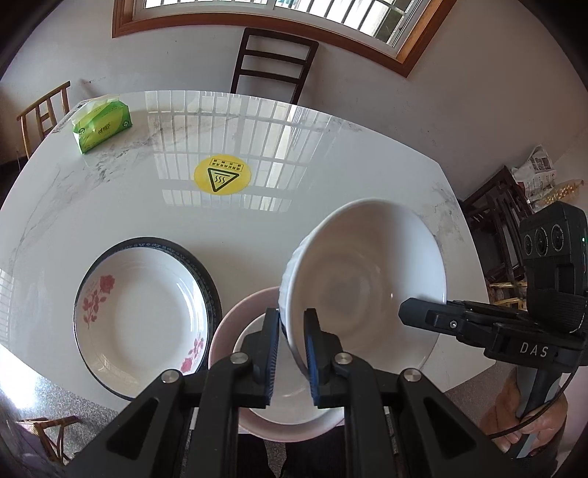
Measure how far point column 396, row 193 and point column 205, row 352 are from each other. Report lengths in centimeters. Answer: 49.0 centimeters
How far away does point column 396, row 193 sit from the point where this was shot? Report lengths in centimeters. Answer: 46.9 centimeters
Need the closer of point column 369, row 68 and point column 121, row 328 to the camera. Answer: point column 121, row 328
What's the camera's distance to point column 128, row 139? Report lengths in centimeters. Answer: 33.4 centimeters
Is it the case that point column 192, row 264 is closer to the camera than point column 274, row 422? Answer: no
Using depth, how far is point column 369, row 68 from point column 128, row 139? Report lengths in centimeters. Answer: 111.3 centimeters
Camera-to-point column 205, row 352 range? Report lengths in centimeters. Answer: 19.8 centimeters
